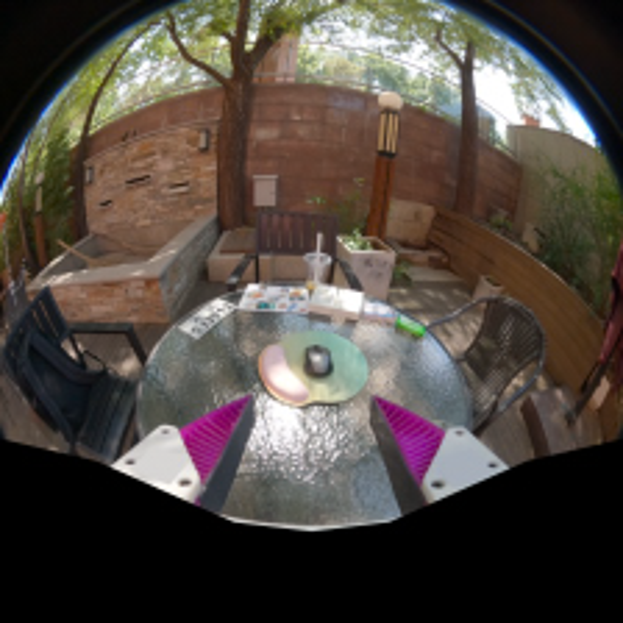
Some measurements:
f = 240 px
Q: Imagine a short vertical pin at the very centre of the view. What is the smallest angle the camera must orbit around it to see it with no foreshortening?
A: 34°
